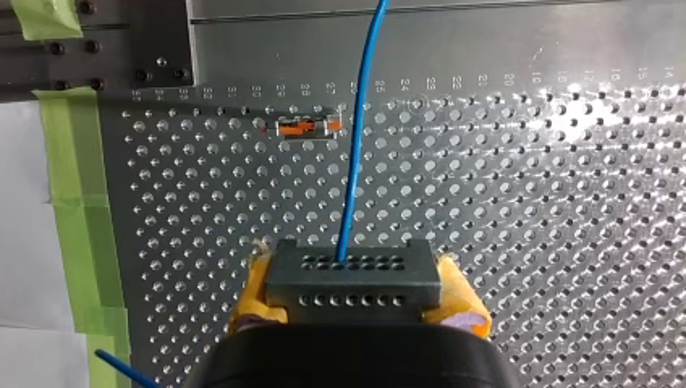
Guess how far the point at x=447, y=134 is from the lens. 0.392 metres
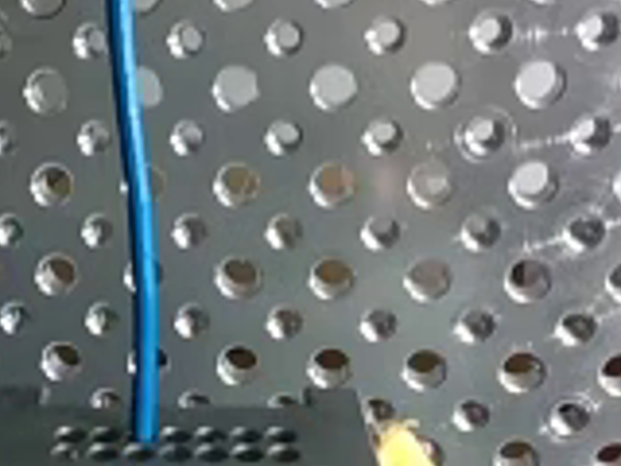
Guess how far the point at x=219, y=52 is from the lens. 0.242 metres
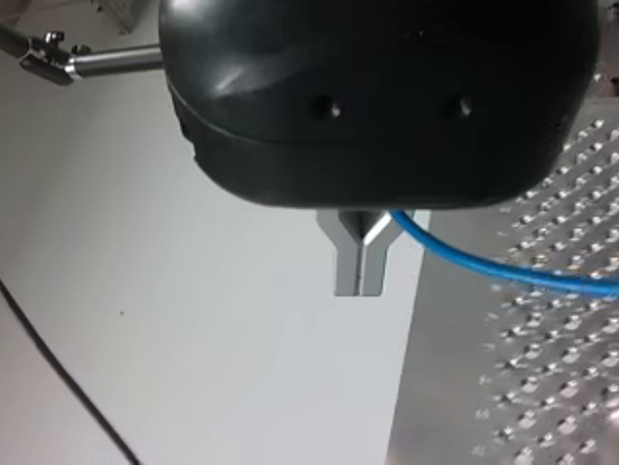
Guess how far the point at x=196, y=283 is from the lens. 1.429 metres
